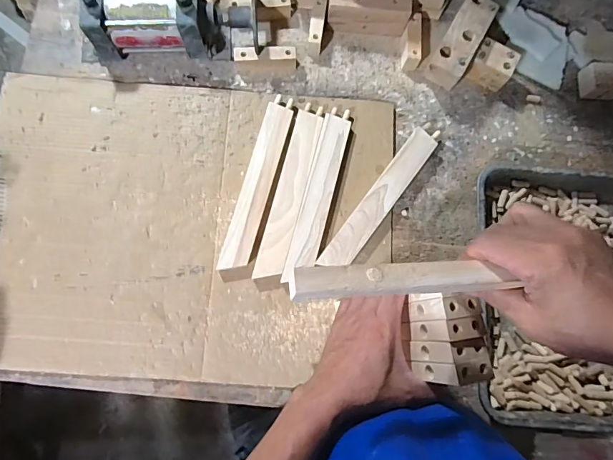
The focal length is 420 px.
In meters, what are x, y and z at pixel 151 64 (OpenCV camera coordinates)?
(-0.274, -0.292, 0.722)

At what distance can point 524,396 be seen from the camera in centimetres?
64.1

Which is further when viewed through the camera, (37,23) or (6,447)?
(6,447)

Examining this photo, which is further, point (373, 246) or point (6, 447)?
point (6, 447)

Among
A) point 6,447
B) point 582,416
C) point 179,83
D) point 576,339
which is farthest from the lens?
point 6,447

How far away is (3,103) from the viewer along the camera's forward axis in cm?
68.7

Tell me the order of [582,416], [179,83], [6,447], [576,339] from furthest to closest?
[6,447]
[179,83]
[582,416]
[576,339]

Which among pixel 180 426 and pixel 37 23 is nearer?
pixel 37 23

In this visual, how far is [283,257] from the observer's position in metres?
0.664

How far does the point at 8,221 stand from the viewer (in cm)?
65.2

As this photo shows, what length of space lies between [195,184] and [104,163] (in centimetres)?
15.4

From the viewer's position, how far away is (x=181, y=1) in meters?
0.621

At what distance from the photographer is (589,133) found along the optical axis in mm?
758

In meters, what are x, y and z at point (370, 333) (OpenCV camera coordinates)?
(0.064, 0.104, 0.424)

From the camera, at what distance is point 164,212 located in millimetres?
675

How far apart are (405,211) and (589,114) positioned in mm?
400

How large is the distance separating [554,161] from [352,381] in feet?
1.879

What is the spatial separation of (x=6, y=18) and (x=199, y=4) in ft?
4.149

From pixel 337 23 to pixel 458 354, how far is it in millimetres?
606

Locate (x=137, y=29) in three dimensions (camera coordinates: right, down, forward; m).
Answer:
(-0.270, -0.320, 0.651)

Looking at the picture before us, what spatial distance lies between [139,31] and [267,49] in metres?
0.208

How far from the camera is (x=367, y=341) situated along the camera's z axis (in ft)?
1.386

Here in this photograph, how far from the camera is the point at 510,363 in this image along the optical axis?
2.152 feet
